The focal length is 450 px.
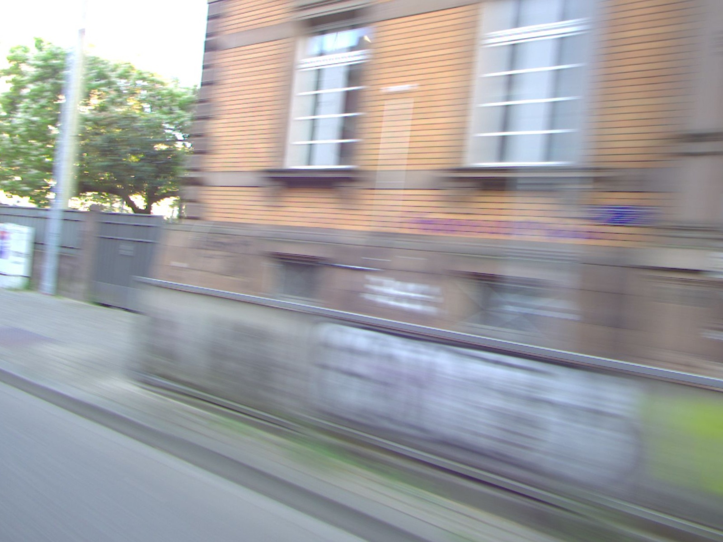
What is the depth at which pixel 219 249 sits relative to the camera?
24.4 feet

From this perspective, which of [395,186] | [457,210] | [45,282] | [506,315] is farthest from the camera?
[45,282]

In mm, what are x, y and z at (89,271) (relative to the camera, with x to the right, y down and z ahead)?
(-5592, 13, 9016)

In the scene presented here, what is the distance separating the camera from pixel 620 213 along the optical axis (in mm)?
5034

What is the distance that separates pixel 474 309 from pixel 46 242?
31.7ft

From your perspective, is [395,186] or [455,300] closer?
[455,300]

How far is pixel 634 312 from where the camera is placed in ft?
15.7

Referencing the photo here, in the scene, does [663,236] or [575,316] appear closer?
[663,236]

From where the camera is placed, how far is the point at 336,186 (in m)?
6.67

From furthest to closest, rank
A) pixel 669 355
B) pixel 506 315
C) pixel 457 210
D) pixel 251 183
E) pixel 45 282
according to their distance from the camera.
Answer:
pixel 45 282, pixel 251 183, pixel 457 210, pixel 506 315, pixel 669 355

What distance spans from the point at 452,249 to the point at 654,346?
92.8 inches

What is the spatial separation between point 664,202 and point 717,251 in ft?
2.87

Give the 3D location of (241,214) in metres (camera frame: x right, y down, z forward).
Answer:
(-2.04, -0.93, 7.55)

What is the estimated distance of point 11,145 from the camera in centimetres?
1800

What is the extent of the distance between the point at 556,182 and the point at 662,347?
2616mm

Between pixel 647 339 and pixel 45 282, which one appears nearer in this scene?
pixel 647 339

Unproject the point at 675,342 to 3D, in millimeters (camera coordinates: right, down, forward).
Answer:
(3021, 664, 4368)

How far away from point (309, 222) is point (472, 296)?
272 centimetres

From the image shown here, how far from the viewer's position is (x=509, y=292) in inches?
214

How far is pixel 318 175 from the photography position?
6.61 m

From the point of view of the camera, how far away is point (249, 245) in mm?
7168

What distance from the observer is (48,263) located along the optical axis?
9464mm

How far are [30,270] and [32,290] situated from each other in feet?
1.43
